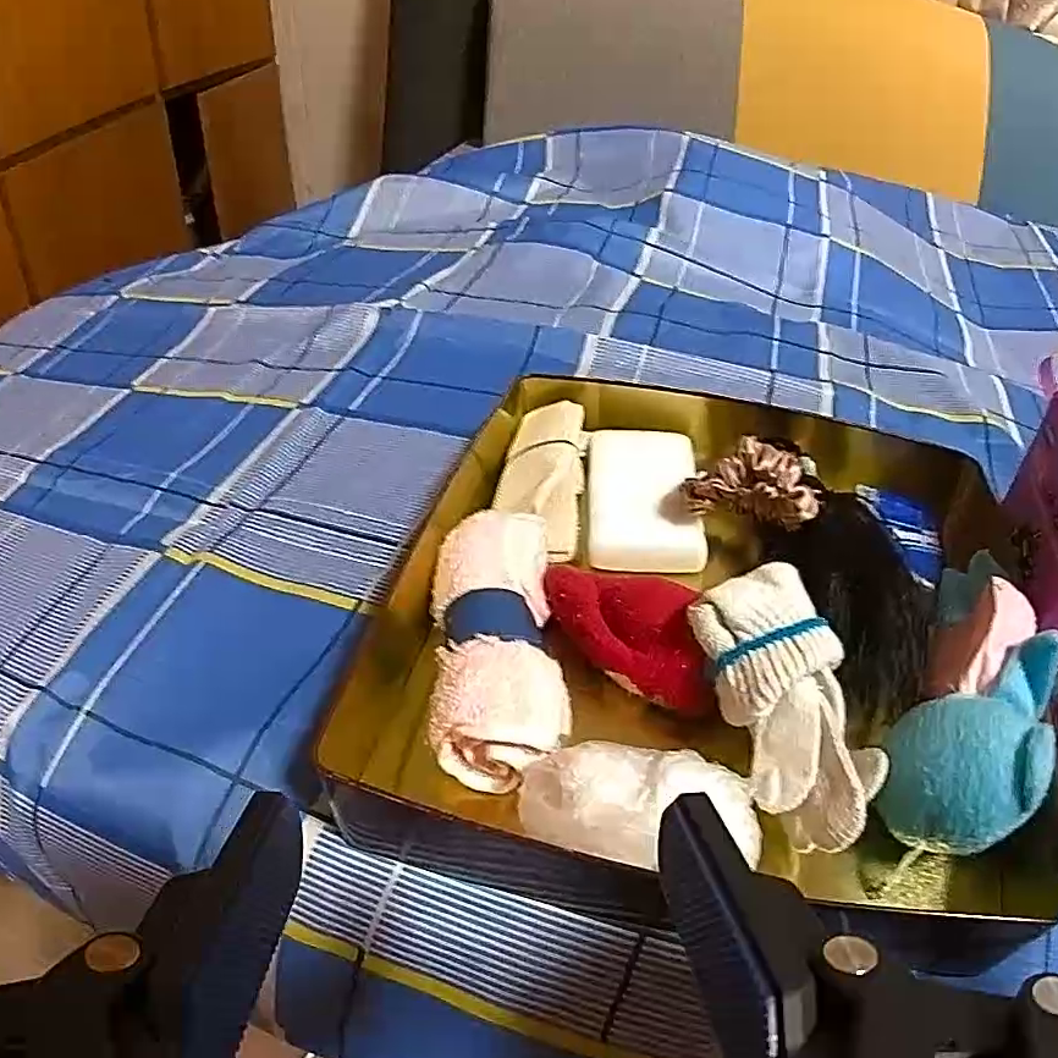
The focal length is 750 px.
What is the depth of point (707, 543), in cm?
38.9
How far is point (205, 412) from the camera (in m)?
0.515
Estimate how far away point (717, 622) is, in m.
0.279
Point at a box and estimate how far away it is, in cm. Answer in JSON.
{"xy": [396, 802], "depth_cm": 23.7}
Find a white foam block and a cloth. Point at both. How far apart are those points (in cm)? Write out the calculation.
White foam block: at (640, 521), depth ≈ 36.8 cm
Cloth: at (545, 450), depth ≈ 40.2 cm
Difference in the image plane ≈ 6.1 cm
Depth difference = 40.2 - 36.8 = 3.4 cm
Straight-line distance = √(difference in the image plane² + depth difference²) = √(6.1² + 3.4²) = 7.0 cm
